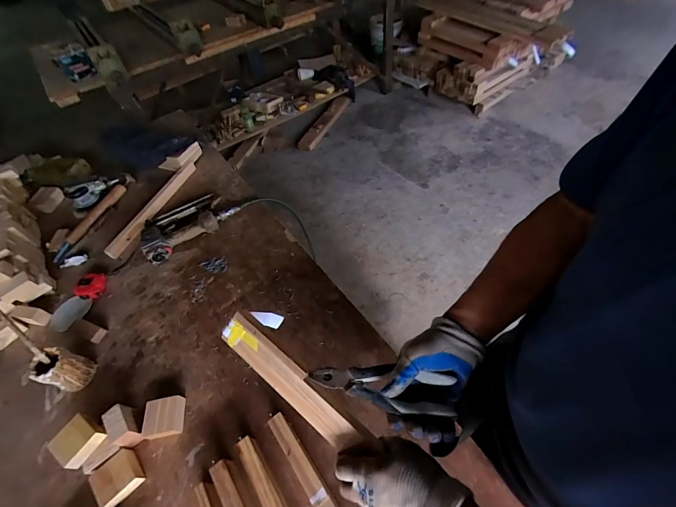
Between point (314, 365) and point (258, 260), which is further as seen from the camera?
point (258, 260)

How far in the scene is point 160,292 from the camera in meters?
0.781

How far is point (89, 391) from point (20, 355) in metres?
0.212

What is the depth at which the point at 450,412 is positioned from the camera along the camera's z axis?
403 mm

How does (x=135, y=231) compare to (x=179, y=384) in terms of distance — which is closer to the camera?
(x=179, y=384)

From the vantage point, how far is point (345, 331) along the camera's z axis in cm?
67.0

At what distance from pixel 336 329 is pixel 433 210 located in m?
1.290

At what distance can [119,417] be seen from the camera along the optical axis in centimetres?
55.6

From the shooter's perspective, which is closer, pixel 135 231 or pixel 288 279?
pixel 288 279

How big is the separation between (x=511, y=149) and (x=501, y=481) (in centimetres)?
192.9

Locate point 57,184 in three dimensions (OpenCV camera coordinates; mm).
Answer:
(-893, -218, 1001)

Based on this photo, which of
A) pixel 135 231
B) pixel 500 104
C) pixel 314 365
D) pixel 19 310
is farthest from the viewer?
pixel 500 104

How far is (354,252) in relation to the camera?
1688mm

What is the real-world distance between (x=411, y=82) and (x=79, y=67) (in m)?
1.774

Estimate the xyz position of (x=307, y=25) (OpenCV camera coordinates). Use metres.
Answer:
(-0.163, -1.208, 1.665)

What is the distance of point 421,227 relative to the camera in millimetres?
1720

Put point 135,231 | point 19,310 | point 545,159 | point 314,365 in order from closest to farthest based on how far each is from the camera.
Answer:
point 314,365 → point 19,310 → point 135,231 → point 545,159

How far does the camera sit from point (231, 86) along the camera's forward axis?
2.077m

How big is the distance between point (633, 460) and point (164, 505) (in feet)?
2.103

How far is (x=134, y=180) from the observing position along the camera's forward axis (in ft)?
3.317

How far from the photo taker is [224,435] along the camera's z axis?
581 millimetres

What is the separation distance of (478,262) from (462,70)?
1.195 metres

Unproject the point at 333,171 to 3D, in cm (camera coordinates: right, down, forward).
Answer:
(-2.6, -52.7, 201.3)
